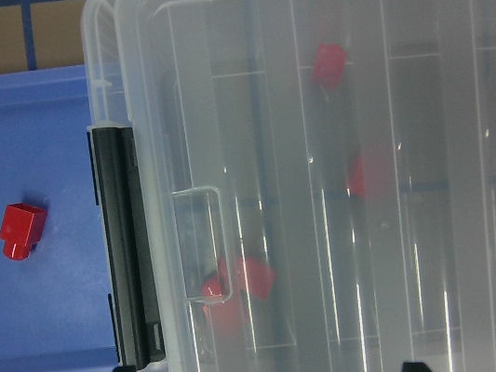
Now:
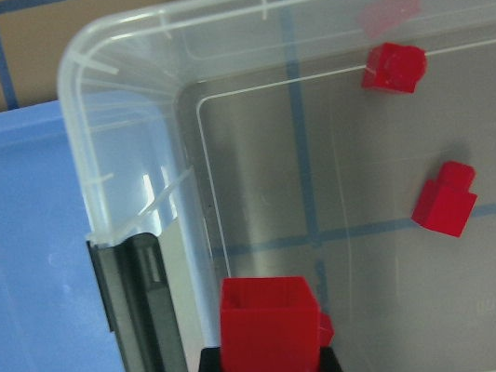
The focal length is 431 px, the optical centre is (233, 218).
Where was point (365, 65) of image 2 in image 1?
[309, 65]
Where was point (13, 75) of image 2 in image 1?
[37, 50]
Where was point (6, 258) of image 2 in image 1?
[7, 198]
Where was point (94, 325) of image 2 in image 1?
[74, 264]
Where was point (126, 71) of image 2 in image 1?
[128, 25]
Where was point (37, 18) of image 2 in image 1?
[62, 9]
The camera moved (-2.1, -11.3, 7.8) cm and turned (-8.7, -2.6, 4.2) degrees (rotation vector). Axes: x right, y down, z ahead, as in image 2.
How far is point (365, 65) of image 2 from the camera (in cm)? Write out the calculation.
Match in image 1: (309, 65)
Lens distortion: small
Corrected for the turn = (309, 65) rotated by (8.7, 2.6, -4.2) degrees = (321, -22)
Parallax in y = -22 - 65 = -87 px
Pixels from centre = -22 - 218 = -240 px
Depth = (focal length × move down - pixels from centre × move ahead) / parallax = (431 × (-11.3) - (-240) × 7.8) / (-87) = (-4870.3 - (-1872)) / (-87) = -2998.3 / (-87) = 34.5 cm
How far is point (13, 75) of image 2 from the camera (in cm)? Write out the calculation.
Match in image 1: (37, 50)
Lens distortion: small
Corrected for the turn = (37, 50) rotated by (8.7, 2.6, -4.2) degrees = (32, -11)
Parallax in y = -11 - 75 = -86 px
Pixels from centre = -11 - 218 = -229 px
Depth = (focal length × move down - pixels from centre × move ahead) / parallax = (431 × (-11.3) - (-229) × 7.8) / (-86) = (-4870.3 - (-1786.2)) / (-86) = -3084.1 / (-86) = 35.9 cm
